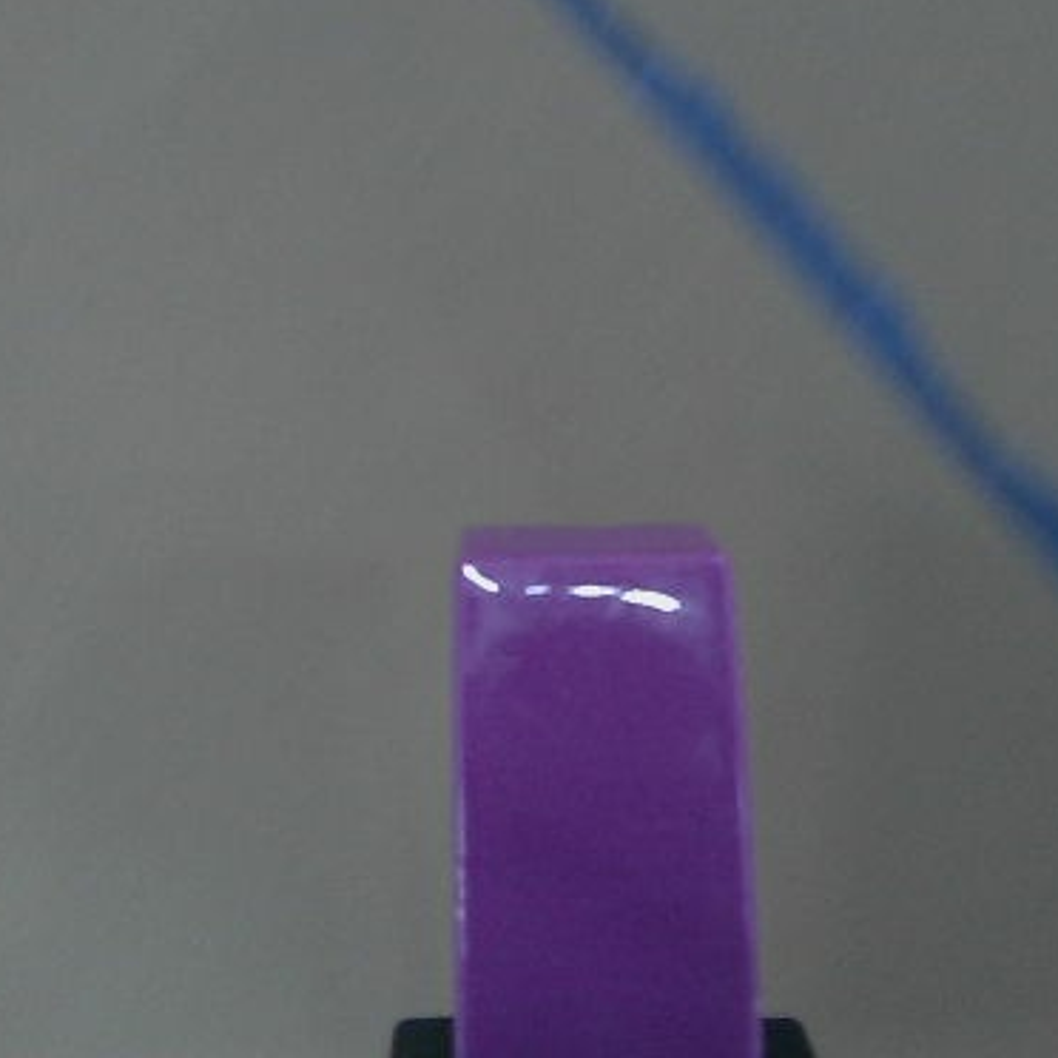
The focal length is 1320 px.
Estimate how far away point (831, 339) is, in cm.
22.9
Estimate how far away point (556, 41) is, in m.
0.230
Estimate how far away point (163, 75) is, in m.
0.227
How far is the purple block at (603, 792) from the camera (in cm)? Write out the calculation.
True size ≈ 3.1 cm
Endpoints: (459, 792), (746, 792)
Size in the image = 746 - 459 = 287 px
Depth = focal length × true size / size in the image = 1320 × 3.1 / 287 = 14.3 cm
